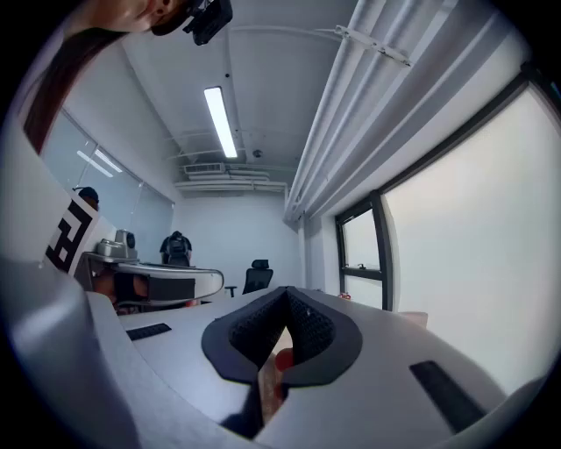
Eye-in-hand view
The z-distance from the camera to the spot at pixel (x=225, y=269) is 2.8 m.
Measured from the camera, the spot at pixel (x=259, y=121) is 2.0 m away.
Looking through the camera, the spot at pixel (x=204, y=142) is about 2.3 m away.
The estimated depth of the spot at pixel (x=366, y=301) from the camera is 1.4 m.
